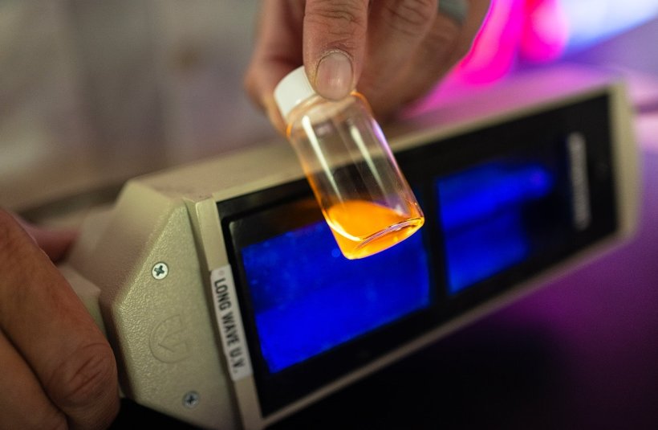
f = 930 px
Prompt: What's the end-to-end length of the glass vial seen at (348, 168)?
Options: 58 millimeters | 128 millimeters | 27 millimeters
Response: 58 millimeters

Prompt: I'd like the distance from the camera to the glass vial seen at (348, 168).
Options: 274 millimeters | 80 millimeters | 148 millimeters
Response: 274 millimeters

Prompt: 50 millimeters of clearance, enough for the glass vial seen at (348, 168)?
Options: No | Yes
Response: Yes

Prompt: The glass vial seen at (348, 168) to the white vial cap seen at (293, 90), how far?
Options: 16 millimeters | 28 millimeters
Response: 28 millimeters

